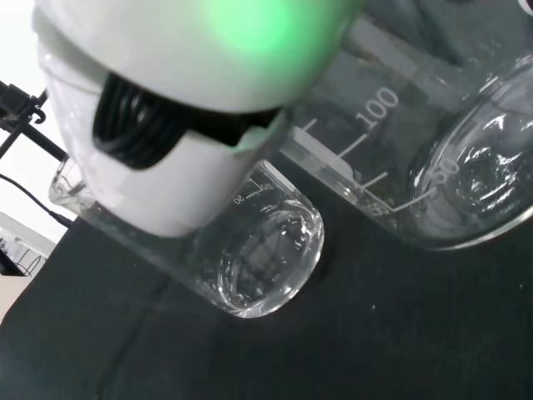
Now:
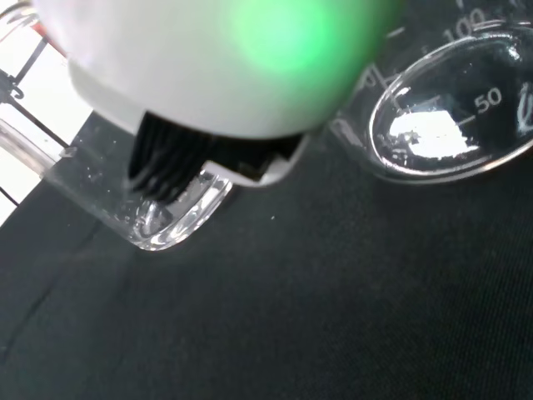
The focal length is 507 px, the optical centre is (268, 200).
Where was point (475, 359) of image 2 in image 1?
out of view
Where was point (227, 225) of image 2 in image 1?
[323, 305]
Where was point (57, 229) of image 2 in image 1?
[123, 269]
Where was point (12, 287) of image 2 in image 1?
[88, 329]
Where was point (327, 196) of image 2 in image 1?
[430, 295]
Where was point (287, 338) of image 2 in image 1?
out of view
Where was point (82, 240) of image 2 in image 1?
[156, 288]
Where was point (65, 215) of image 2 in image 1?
[129, 254]
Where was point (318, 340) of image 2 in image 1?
out of view
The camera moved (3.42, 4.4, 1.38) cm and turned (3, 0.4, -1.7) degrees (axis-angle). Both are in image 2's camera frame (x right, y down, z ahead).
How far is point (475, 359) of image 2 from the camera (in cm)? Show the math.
Same point in image 1: out of view, so can't triangulate
Depth ≈ 9.4 cm
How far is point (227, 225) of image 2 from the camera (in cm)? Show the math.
Same point in image 1: (323, 305)
Lens distortion: small
Corrected for the turn = (323, 305) rotated by (-3, -0.4, 1.7) degrees = (317, 334)
Shift in y = 334 - 225 = 109 px
Pixels from centre = 334 - 200 = 134 px
Depth = (focal length · move down - pixels from centre · move ahead) / shift = (507 · 4.4 - 134 · 1.38) / 109 = (2230.8 - 184.92) / 109 = 2045.88 / 109 = 18.8 cm
